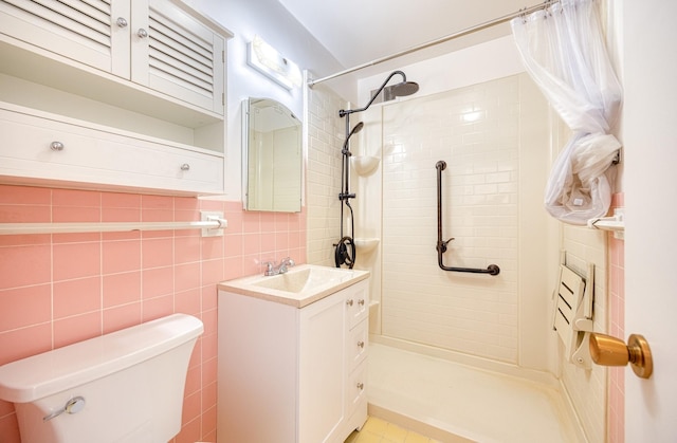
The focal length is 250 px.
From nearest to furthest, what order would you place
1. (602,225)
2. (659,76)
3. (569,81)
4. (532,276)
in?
(659,76) → (602,225) → (569,81) → (532,276)

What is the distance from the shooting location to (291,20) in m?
1.75

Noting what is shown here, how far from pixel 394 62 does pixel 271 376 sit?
2.60 metres

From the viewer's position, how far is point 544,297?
6.11 ft

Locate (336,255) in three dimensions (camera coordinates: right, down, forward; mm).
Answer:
(-14, 292, 2184)

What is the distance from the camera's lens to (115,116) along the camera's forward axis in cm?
94

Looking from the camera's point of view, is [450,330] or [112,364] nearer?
[112,364]

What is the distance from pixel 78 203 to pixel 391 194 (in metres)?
2.08

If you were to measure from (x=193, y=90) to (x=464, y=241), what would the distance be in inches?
82.2

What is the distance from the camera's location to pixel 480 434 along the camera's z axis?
1378 millimetres

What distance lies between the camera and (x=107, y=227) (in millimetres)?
839

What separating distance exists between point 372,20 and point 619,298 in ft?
6.86

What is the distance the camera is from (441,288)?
2201 mm

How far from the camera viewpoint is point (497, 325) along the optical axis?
2.00 metres

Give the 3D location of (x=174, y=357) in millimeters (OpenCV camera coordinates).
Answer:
(-591, 490, 908)

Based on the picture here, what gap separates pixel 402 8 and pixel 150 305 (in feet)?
7.38

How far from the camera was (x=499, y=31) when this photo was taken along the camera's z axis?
1.93m

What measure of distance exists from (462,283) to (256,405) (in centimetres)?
175

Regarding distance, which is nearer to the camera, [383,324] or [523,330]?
[523,330]

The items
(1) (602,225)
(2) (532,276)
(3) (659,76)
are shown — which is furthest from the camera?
(2) (532,276)

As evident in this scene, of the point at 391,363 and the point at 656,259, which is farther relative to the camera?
the point at 391,363

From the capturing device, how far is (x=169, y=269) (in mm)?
1099

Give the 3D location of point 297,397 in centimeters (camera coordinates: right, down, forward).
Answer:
(-17, 71, 102)
